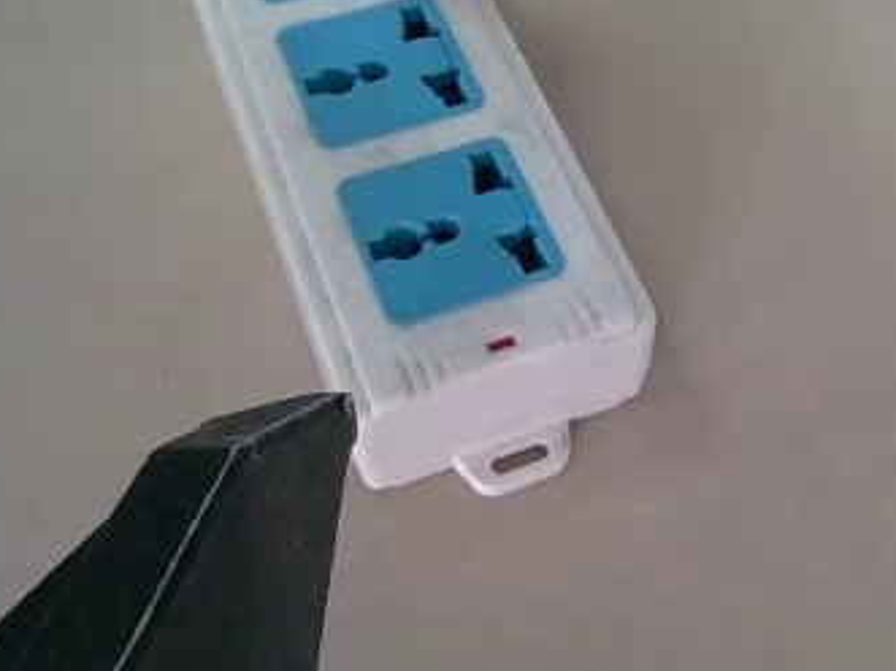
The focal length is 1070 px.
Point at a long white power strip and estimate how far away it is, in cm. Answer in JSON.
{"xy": [469, 296], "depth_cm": 19.2}
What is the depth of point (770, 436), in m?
0.222
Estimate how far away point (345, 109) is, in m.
0.208
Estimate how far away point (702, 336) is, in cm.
23.4
